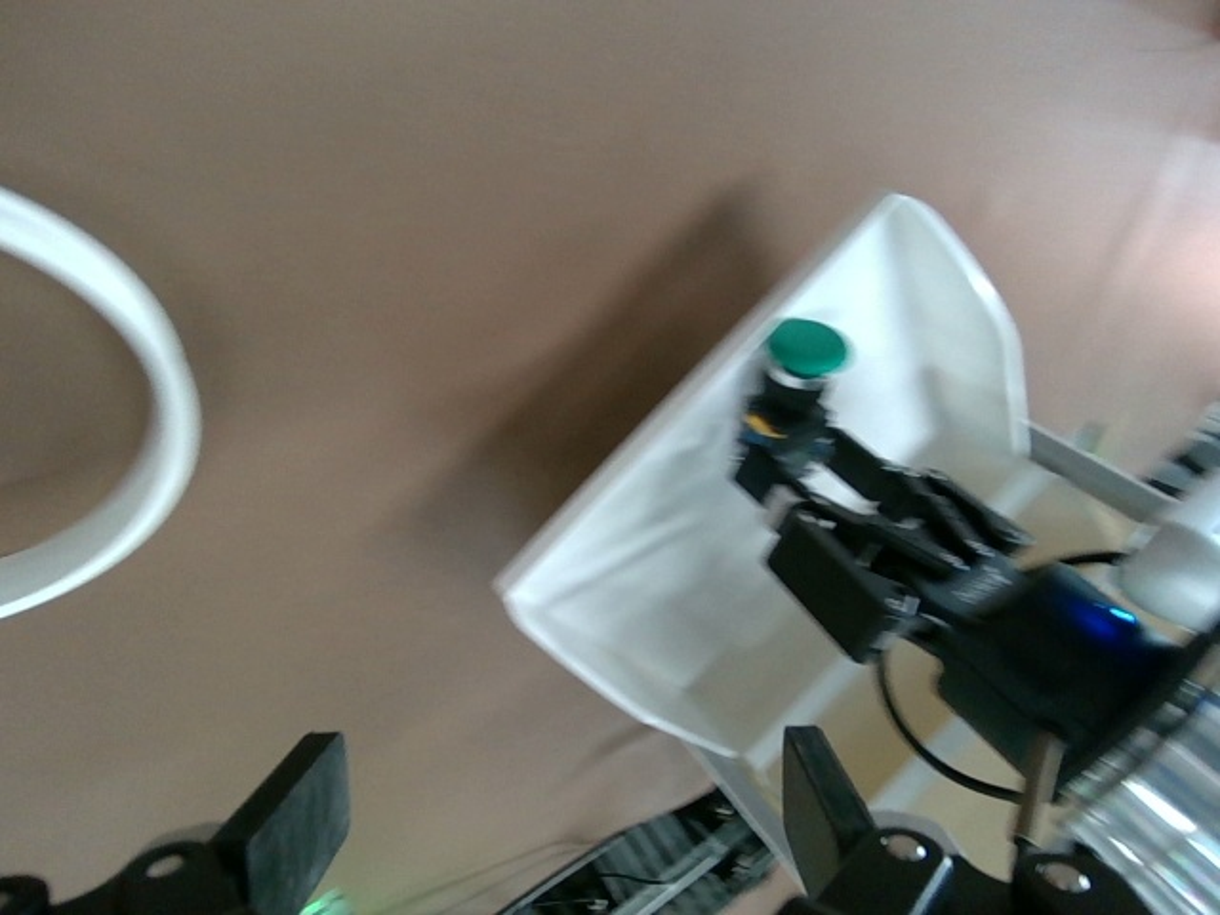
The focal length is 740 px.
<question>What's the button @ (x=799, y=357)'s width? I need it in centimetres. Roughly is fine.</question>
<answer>4 cm</answer>
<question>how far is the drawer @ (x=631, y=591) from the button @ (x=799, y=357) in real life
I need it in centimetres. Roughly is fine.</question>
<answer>16 cm</answer>
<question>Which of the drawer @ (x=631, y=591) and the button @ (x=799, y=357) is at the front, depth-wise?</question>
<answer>the button</answer>
